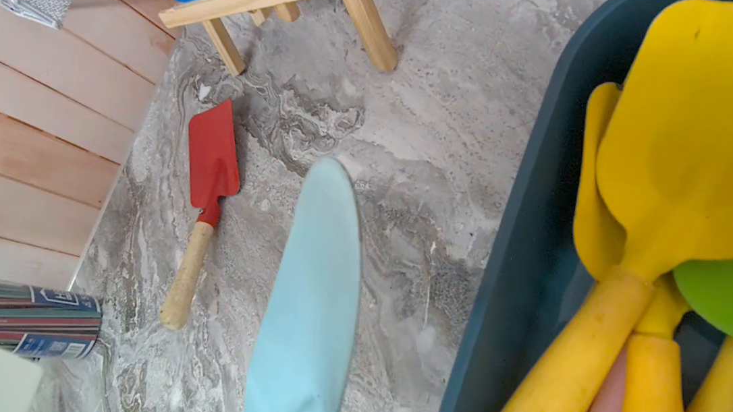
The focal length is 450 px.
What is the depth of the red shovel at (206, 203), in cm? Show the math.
True size ≈ 18.4 cm
Edges: (190, 309), (222, 102)
Size in pixels = √((222 - 190)² + (309 - 102)²) = 209 px
Distance = focal length × true size / size in pixels = 450 × 18.4 / 209 = 39.6 cm
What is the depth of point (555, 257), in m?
0.221
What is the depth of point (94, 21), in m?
0.571
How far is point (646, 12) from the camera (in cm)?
19.1
